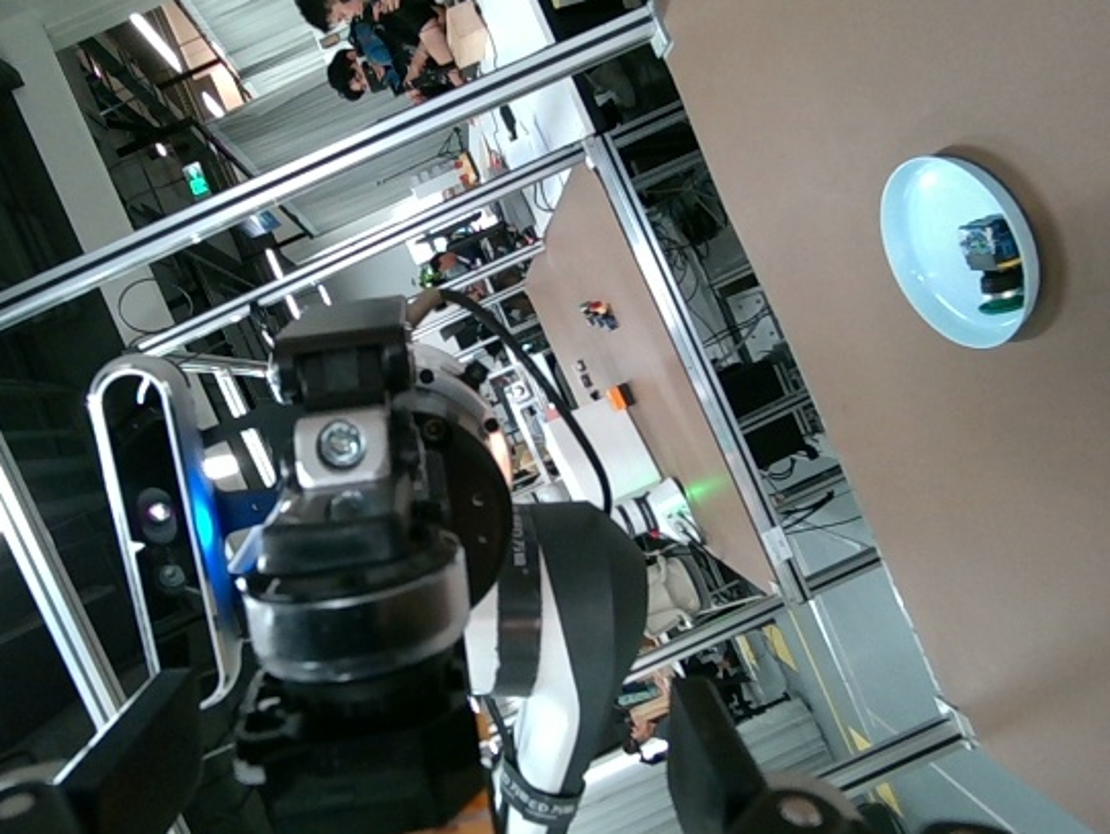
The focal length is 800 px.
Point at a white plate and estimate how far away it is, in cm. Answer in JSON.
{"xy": [934, 195], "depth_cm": 71.1}
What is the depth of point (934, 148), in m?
0.700
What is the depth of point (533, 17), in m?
1.957
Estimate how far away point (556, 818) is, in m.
0.439
